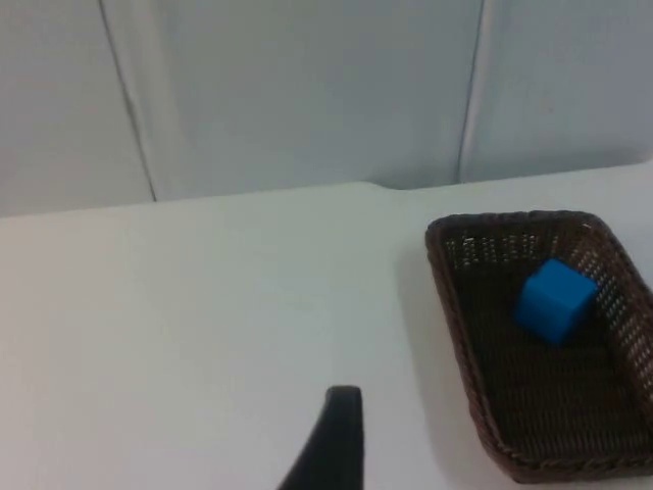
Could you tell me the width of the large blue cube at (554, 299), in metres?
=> 0.060 m
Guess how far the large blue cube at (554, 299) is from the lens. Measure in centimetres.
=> 57.1 cm
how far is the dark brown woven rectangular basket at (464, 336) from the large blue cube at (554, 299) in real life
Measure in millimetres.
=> 99 mm
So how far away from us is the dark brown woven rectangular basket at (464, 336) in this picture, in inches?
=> 21.1 in
